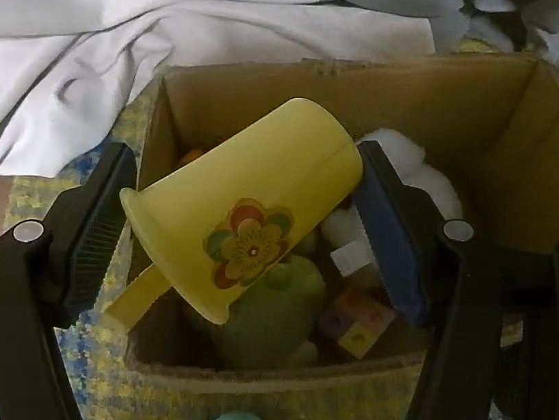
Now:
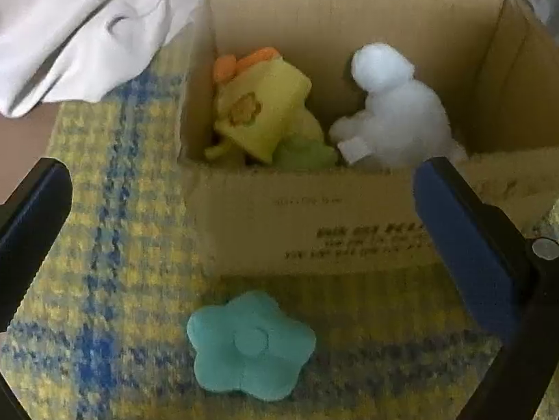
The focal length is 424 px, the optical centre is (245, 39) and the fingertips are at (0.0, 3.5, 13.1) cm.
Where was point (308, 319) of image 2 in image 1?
out of view
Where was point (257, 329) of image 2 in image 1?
out of view
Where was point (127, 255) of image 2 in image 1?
[95, 364]
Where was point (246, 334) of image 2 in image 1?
out of view
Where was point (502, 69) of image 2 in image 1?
[527, 141]
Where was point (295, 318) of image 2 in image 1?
out of view
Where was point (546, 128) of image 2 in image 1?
out of view
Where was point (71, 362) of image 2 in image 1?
out of view
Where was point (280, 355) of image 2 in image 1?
out of view
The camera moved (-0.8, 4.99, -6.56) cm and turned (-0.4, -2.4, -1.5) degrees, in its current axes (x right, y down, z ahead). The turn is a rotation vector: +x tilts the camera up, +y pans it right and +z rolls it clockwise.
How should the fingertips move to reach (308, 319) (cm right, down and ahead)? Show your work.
Same point in image 1: out of view, so can't triangulate
Depth by eye ≈ 23.6 cm
Right of the camera ≈ 4.2 cm
Down from the camera ≈ 18.7 cm
From the fingertips = (right, down, depth) - fingertips = (4.2, 18.7, 23.6) - (0.0, 3.5, 13.1) = (4.2, 15.2, 10.5) cm
Between the fingers? no
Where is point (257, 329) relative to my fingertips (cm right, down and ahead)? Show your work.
Same point in image 1: out of view, so can't triangulate
Depth by eye ≈ 21.3 cm
Right of the camera ≈ 0.8 cm
Down from the camera ≈ 17.6 cm
From the fingertips = (right, down, depth) - fingertips = (0.8, 17.6, 21.3) - (0.0, 3.5, 13.1) = (0.8, 14.1, 8.2) cm
Between the fingers? no
